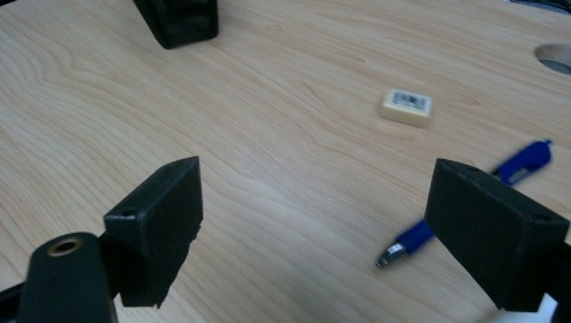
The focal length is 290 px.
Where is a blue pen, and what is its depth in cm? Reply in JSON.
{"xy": [532, 158], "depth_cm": 17.9}
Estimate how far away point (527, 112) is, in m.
0.216
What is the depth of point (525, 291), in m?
0.065
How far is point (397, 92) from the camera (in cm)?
21.5
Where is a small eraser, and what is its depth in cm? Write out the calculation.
Position in the image: (407, 106)
Opposite edges: (385, 102), (429, 112)
Span in the image = √((429 - 385)² + (112 - 102)²) = 45 px
Actual span ≈ 3.1 cm
Depth = focal length × actual span / span in the image = 290 × 3.1 / 45 = 20.0 cm
